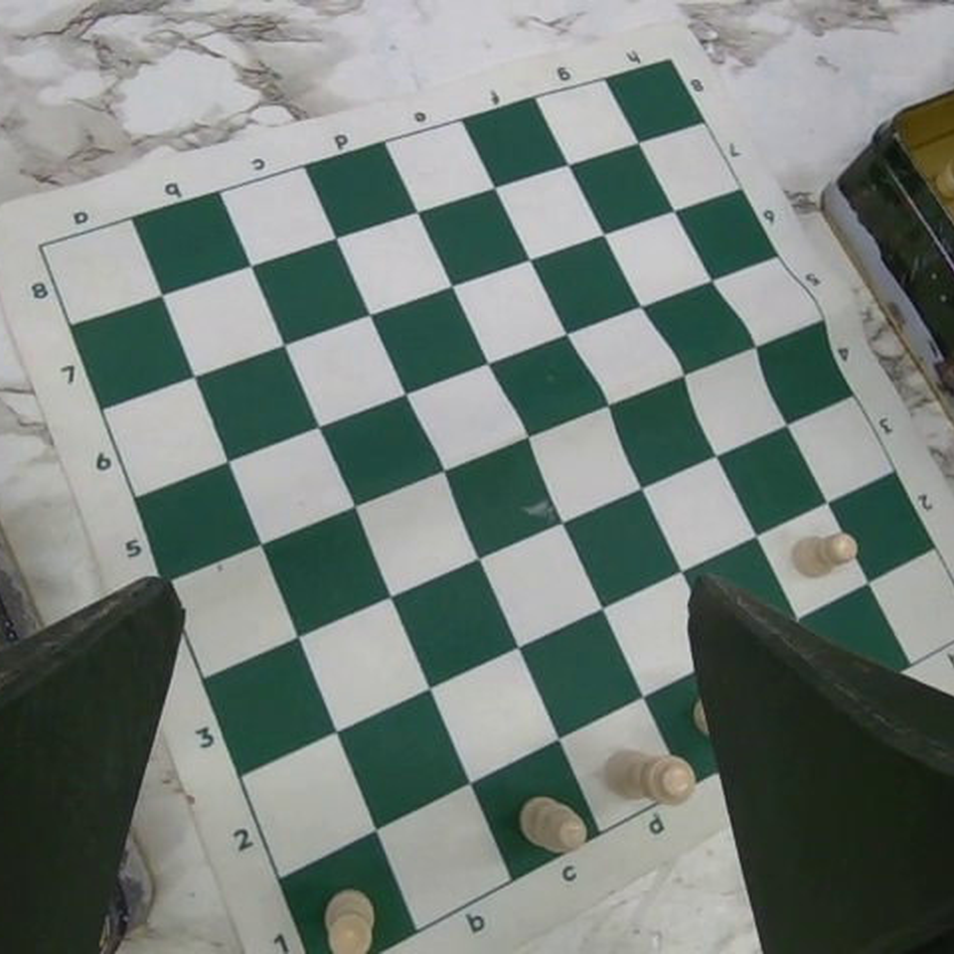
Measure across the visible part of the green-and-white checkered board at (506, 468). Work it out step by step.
Physical size ≈ 33.1 cm
Opposite edges: (369, 108), (657, 864)
Size in the image = √((657 − 369)² + (864 − 108)²) = 809 px
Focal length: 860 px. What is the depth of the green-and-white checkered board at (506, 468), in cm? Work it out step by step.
Distance from the camera = focal length × physical size / size in the image = 860 × 33.1 / 809 = 35.2 cm
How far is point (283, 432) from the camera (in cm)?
33.4
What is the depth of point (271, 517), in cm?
32.5
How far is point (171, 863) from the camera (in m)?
0.293
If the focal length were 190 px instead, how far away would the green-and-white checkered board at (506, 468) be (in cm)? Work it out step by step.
Distance from the camera = focal length × physical size / size in the image = 190 × 33.1 / 809 = 7.8 cm
